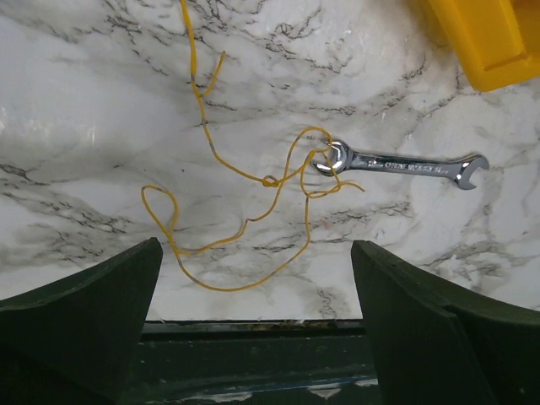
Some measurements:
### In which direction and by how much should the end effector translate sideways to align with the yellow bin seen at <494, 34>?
11.8 cm to the right, approximately.

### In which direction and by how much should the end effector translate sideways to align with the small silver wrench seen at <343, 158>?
5.3 cm to the right, approximately.

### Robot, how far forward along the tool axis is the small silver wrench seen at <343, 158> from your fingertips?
It's 8.1 cm.

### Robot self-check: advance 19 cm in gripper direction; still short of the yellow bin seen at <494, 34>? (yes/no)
no

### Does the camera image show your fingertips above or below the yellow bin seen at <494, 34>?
In the camera image, the fingertips are below the yellow bin seen at <494, 34>.

